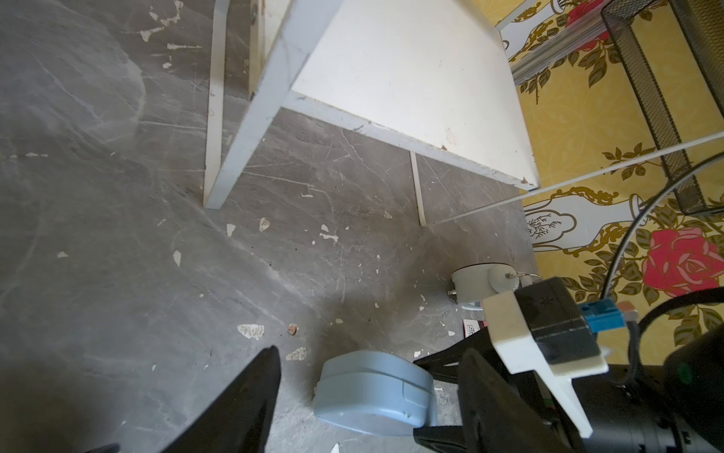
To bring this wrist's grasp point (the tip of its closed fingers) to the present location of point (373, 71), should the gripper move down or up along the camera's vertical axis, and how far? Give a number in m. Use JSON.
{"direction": "up", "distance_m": 0.127}

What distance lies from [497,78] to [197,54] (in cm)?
30.6

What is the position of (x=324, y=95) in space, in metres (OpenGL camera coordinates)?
(-0.018, 0.052, -0.114)

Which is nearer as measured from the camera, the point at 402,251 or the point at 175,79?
the point at 175,79

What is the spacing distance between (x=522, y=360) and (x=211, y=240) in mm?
238

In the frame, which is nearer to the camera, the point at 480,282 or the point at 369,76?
the point at 369,76

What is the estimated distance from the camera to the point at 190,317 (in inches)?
7.65

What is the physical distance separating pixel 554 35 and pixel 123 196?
93.8 cm

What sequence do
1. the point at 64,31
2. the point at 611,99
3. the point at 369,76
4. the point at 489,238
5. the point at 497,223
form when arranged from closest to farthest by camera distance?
the point at 369,76 → the point at 64,31 → the point at 489,238 → the point at 497,223 → the point at 611,99

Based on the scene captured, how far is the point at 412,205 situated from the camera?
1.281 ft

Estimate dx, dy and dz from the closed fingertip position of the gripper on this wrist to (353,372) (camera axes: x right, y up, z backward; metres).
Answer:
(-0.008, -0.059, -0.097)

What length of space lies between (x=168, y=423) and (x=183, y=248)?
0.373 feet

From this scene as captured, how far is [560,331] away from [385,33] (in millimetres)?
186

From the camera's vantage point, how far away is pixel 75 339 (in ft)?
0.517

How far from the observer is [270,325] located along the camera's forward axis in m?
0.228

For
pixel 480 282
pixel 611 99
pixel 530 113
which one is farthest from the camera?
pixel 530 113

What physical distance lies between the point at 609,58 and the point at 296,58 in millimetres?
866

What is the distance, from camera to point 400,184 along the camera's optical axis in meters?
0.385

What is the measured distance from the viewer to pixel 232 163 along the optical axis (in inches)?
5.79

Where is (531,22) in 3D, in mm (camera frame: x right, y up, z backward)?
(411, 452, -620)

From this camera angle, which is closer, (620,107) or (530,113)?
(620,107)

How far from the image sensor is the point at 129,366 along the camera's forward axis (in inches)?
6.64

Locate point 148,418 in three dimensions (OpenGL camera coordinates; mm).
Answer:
(-144, -124, -168)

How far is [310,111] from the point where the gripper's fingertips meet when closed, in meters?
0.102

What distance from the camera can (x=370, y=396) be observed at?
0.181 m

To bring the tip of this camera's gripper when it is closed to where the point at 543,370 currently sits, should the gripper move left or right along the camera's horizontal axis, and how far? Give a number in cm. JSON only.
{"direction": "right", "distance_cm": 10.1}

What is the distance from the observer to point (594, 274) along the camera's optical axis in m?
0.602
